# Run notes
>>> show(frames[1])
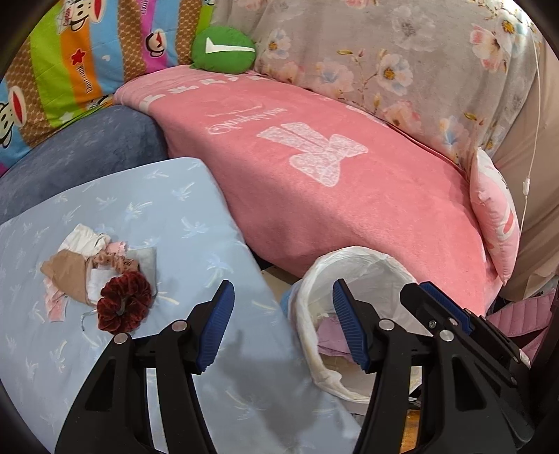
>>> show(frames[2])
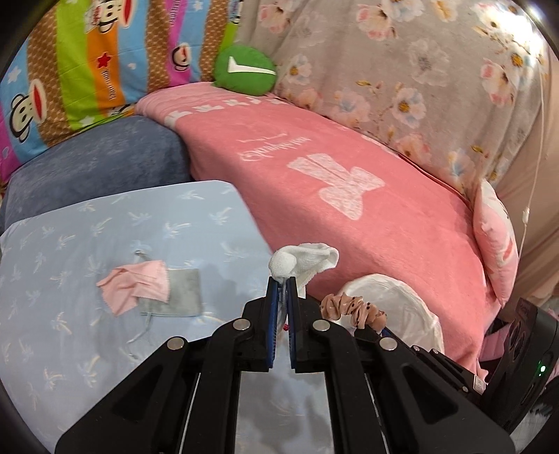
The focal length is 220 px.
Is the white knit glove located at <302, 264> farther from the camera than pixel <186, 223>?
No

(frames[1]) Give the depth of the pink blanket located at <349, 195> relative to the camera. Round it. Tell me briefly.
Around 39 cm.

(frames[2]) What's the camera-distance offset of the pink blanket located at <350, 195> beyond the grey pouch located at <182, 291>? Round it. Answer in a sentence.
It's 21 cm deeper.

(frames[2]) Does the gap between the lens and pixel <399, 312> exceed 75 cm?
No

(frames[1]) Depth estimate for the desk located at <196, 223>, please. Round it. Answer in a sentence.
I'd say 32 cm.

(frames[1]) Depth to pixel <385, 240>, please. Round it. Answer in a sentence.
It's roughly 34 cm from the lens.

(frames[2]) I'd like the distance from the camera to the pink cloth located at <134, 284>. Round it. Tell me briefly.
Maybe 24 cm.

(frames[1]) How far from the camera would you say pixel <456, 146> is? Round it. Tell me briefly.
Close to 63 cm.

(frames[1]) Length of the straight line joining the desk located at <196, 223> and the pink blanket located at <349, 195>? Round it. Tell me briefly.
About 28 cm.

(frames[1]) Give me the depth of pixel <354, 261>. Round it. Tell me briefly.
Close to 35 cm.

